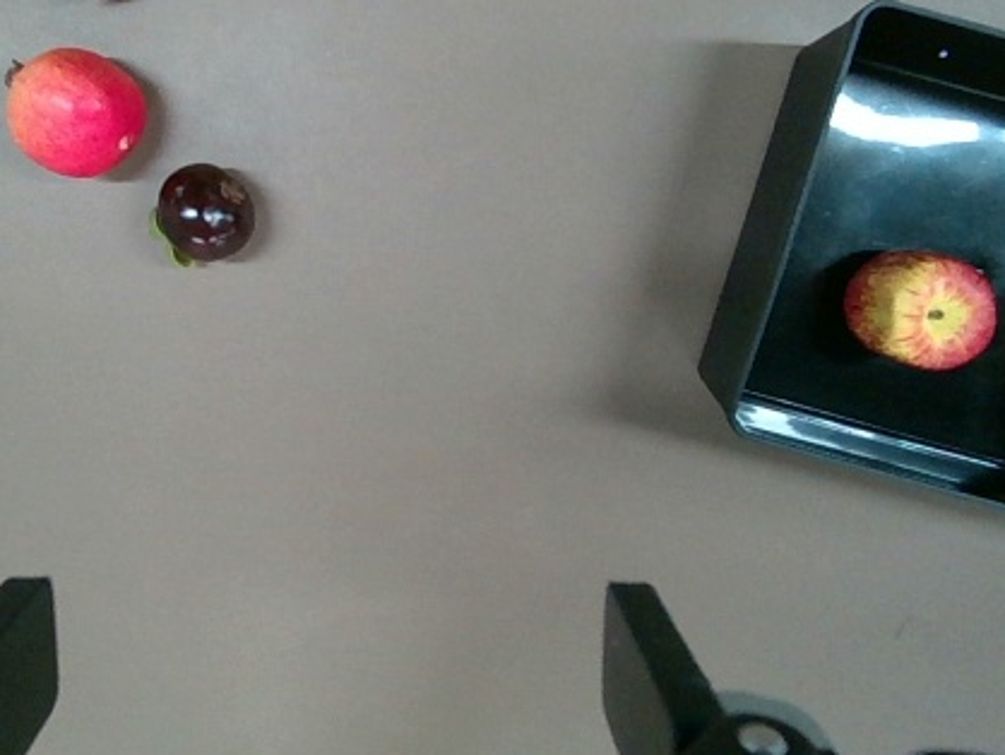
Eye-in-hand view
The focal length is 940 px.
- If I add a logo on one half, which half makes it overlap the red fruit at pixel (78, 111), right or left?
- left
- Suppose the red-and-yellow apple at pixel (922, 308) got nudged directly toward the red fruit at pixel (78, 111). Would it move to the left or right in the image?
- left
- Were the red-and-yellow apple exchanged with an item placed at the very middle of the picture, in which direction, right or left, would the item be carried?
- right
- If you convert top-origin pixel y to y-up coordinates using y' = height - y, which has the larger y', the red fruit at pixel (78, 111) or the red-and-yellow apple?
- the red fruit
